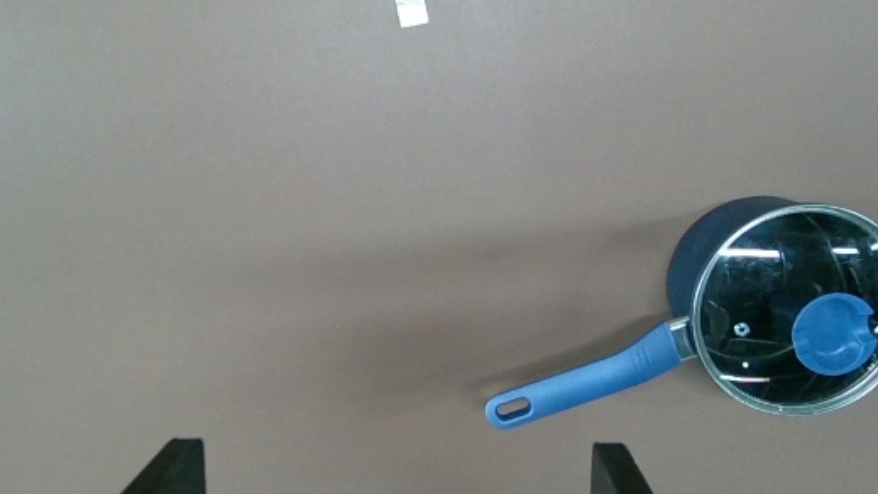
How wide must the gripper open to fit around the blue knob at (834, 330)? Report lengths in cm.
About 5.9 centimetres.
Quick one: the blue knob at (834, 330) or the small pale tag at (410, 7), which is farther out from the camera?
That's the small pale tag.
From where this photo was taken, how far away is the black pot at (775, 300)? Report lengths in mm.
Estimated at 506 millimetres.
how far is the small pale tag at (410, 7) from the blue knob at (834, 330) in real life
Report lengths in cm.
They're about 41.1 centimetres apart.
